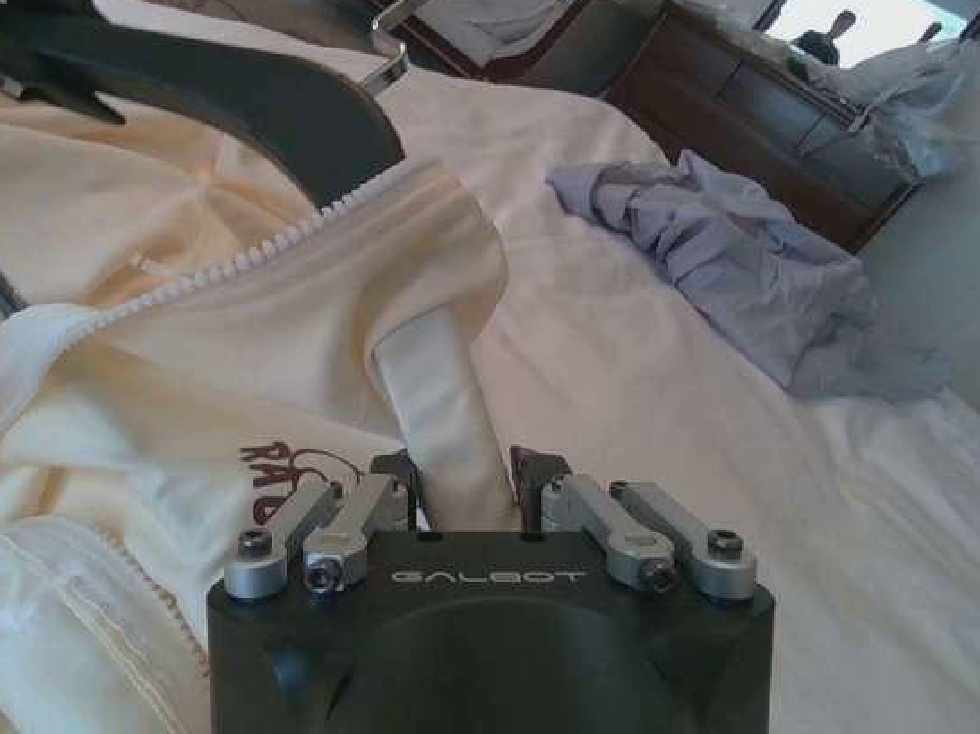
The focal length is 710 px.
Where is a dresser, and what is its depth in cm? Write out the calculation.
Position in the image: (708, 97)
Edge pixels: (634, 55), (893, 212)
Size in the image = √((893 - 634)² + (212 - 55)²) = 303 px
Actual size ≈ 112.5 cm
Depth = focal length · actual size / size in the image = 710 · 112.5 / 303 = 263.6 cm
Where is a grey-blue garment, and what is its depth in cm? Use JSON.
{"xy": [787, 296], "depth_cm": 84.2}
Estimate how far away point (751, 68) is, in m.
2.60
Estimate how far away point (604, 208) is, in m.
0.86
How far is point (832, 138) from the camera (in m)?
2.48
